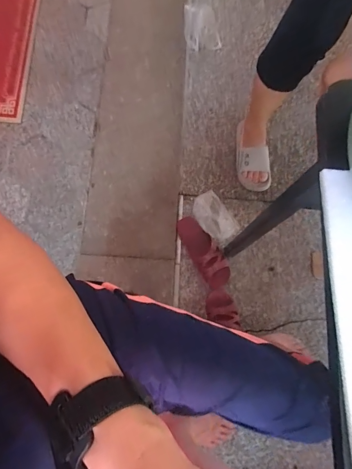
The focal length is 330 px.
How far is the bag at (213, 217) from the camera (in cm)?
103.2
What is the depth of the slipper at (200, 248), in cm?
100.9
